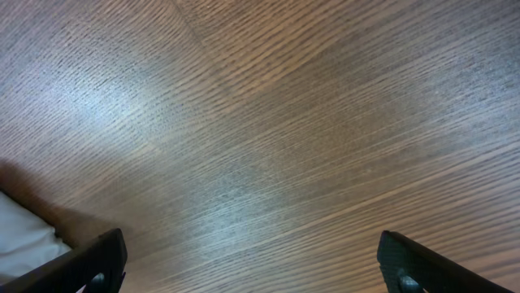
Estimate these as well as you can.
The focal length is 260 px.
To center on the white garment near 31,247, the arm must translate left.
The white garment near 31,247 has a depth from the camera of 0.25 m.
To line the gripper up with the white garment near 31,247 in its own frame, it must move 0.12 m down.
